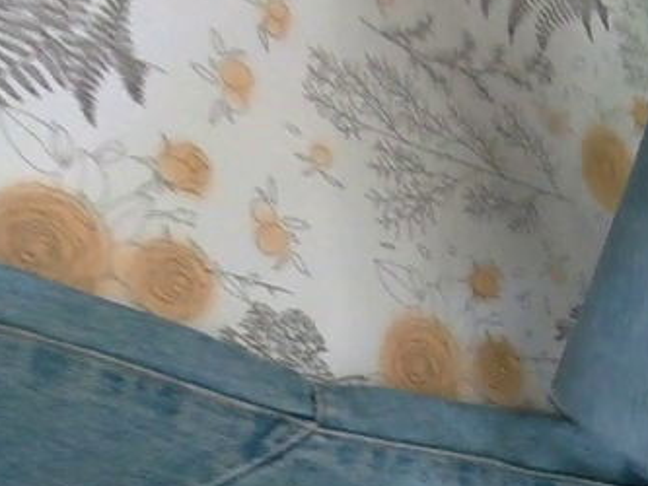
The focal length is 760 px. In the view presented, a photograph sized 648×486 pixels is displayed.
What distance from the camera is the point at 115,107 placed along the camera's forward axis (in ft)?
0.81

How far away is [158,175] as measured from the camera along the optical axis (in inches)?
9.79

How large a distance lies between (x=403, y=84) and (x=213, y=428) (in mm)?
170

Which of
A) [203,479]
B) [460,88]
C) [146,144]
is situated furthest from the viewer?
[460,88]

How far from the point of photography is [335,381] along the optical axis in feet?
0.87

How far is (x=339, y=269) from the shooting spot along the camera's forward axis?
0.28 meters

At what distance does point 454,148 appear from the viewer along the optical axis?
33.6 centimetres

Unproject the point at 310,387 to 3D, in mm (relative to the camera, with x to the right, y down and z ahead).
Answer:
(-5, 49, 253)

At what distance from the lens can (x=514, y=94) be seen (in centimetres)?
37.1

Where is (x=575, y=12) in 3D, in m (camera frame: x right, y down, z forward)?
(0.131, -0.119, 0.419)

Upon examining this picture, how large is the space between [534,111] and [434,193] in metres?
0.09

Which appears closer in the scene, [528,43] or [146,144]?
[146,144]

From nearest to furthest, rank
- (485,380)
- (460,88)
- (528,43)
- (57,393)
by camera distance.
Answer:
(57,393) → (485,380) → (460,88) → (528,43)

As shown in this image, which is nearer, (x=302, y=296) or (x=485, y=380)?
(x=302, y=296)

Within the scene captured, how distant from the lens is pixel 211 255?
25.1cm

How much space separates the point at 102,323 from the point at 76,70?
0.08 m

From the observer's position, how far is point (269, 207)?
10.66 inches

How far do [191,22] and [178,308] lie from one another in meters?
0.10

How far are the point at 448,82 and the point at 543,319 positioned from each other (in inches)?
4.42

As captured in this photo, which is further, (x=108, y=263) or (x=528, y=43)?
(x=528, y=43)

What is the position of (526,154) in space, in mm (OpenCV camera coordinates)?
(93, -40, 363)

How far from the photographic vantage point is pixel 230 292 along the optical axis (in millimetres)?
252

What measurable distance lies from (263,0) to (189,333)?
136 millimetres
